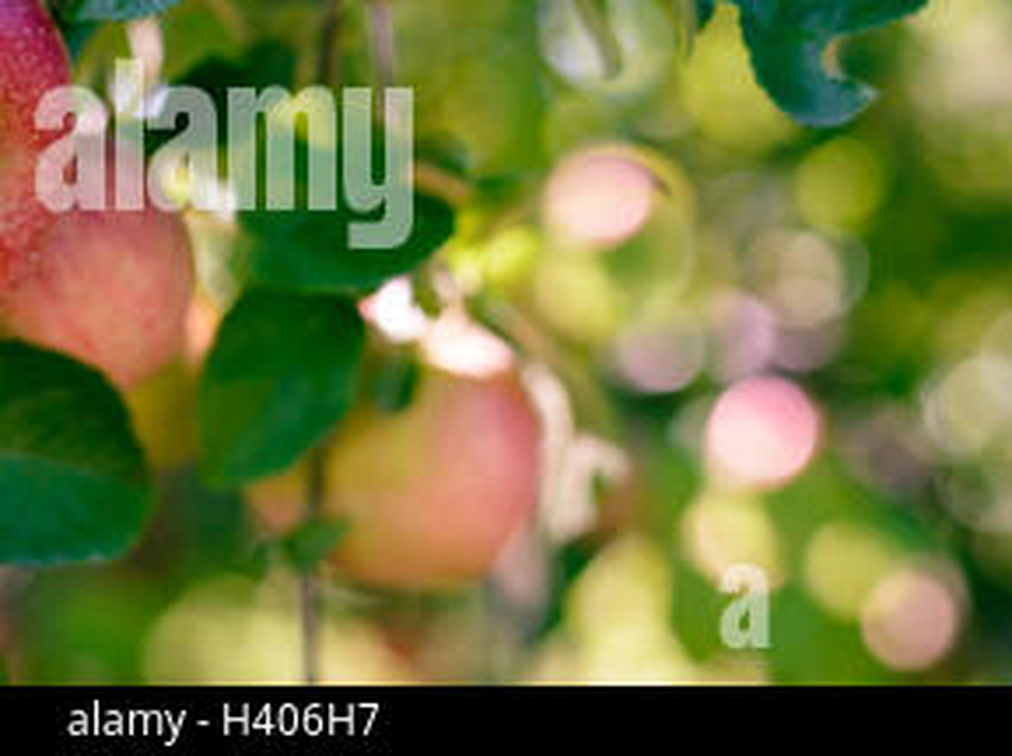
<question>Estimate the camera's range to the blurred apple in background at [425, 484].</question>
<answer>56.9cm.</answer>
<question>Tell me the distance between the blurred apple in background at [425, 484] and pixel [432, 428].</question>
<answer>1.4cm.</answer>
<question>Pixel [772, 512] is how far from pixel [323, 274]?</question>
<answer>36.8cm.</answer>
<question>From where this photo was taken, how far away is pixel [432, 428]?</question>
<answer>57.5cm.</answer>
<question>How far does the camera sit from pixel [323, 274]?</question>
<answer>46.0cm.</answer>
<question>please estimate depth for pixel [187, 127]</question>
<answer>51.0cm.</answer>
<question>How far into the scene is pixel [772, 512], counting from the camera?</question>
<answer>78.1cm.</answer>
